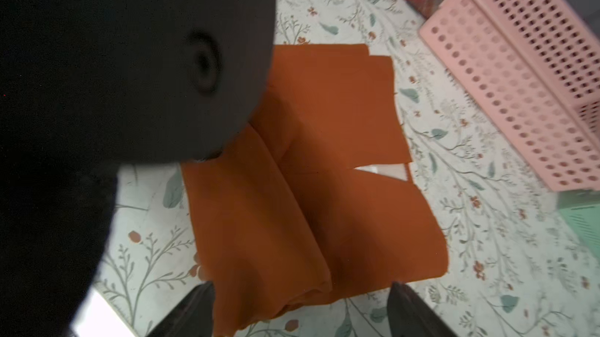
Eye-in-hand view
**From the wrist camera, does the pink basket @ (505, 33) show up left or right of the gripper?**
right

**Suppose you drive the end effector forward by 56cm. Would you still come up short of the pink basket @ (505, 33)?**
no

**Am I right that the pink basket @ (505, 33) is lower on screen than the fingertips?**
no

